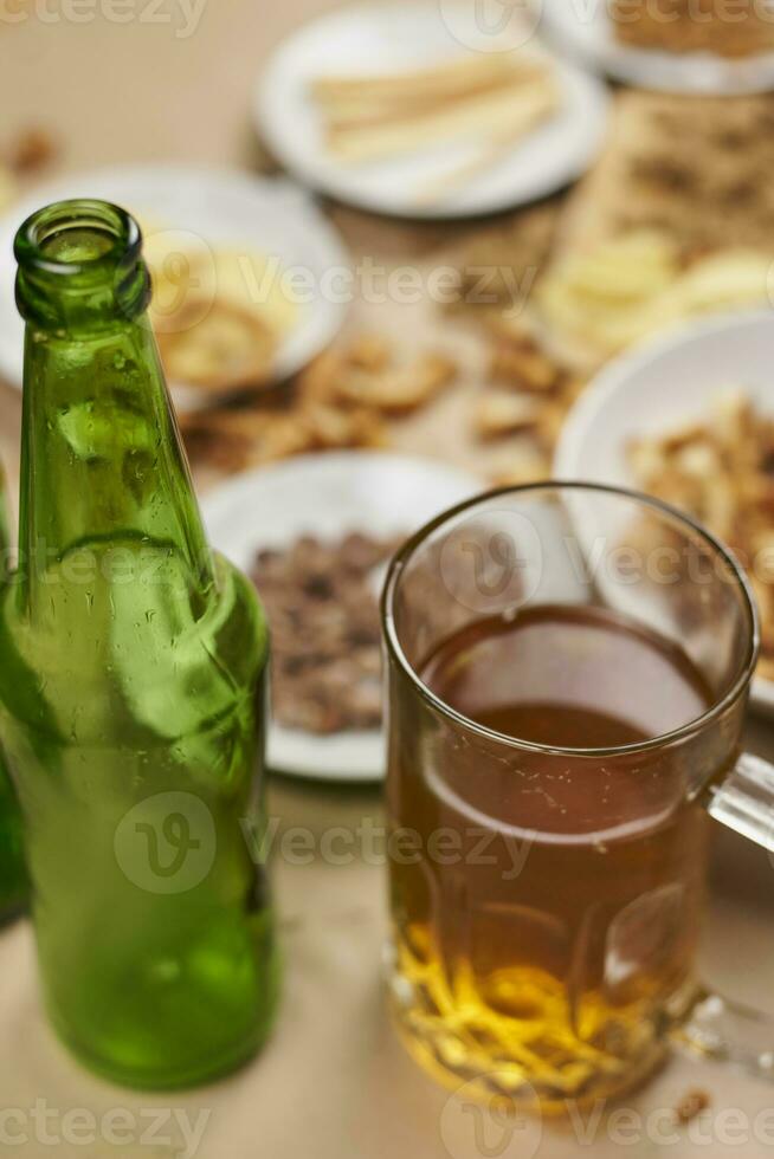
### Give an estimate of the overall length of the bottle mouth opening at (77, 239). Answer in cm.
2.8 centimeters

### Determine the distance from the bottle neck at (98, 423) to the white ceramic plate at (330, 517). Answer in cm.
24.9 centimeters

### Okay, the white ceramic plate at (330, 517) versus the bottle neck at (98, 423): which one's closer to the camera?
the bottle neck

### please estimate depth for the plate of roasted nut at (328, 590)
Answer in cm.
73.3 centimeters

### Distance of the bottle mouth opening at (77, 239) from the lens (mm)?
505 millimeters

